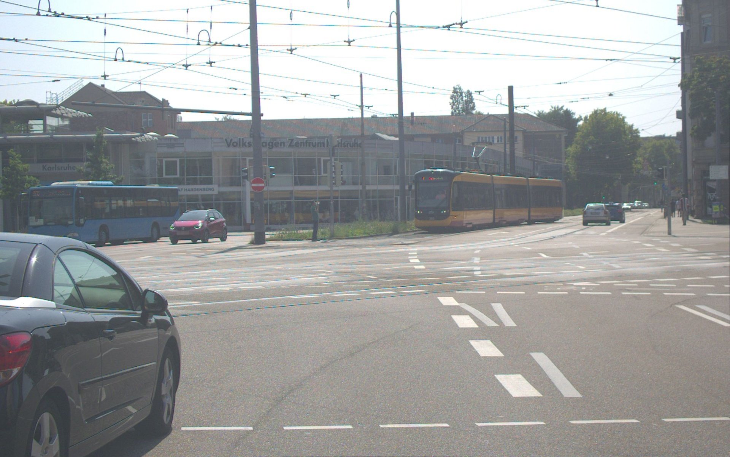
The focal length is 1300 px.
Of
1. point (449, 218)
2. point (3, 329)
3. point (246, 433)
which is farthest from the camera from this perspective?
point (449, 218)

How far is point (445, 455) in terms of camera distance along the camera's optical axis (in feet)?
27.4

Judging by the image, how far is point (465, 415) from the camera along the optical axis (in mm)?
10036

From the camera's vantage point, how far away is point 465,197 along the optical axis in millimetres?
69672

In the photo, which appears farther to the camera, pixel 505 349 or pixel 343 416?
pixel 505 349

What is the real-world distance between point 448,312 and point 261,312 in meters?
2.66

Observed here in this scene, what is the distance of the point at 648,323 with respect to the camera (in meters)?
17.4

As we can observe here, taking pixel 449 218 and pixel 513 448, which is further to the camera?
pixel 449 218

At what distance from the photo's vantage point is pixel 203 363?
13.1m

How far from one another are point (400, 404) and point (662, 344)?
5502 millimetres

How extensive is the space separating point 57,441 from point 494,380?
639 cm

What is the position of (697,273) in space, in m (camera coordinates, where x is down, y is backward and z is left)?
(1.01, -26.50, -6.82)

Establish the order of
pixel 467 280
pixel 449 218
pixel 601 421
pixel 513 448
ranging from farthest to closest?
pixel 449 218 > pixel 467 280 > pixel 601 421 > pixel 513 448

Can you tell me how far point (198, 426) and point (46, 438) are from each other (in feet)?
10.4

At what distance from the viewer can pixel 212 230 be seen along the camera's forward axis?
59.8m

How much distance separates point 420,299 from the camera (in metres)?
20.6

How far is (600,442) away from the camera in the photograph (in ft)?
28.7

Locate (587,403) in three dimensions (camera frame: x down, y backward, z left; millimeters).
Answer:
(1462, -10703, -1849)

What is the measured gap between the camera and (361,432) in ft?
30.4

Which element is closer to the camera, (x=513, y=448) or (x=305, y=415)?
(x=513, y=448)

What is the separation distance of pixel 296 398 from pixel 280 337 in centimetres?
452

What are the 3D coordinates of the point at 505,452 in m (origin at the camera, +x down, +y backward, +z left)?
(1.48, -8.50, -0.93)

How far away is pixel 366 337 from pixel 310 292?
23.1ft
